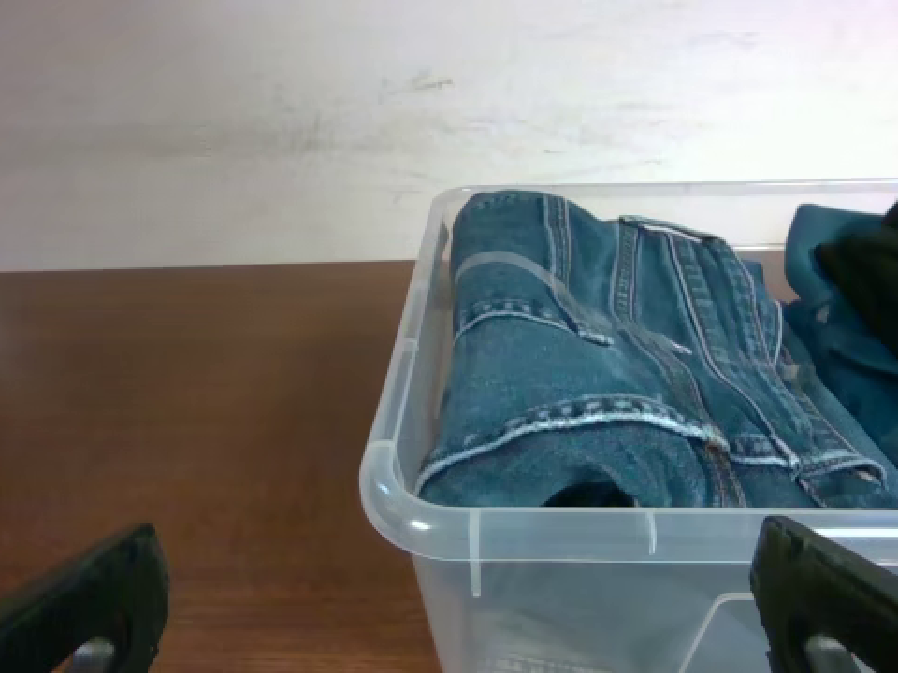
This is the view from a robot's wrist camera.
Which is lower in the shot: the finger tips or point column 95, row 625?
Point column 95, row 625.
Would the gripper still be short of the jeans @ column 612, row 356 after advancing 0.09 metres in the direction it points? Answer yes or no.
Yes.
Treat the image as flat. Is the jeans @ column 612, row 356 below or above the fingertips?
Above.
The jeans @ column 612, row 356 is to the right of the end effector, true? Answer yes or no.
Yes.
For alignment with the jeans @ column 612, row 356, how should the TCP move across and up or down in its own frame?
Right: 0.052 metres, down: 0.028 metres.
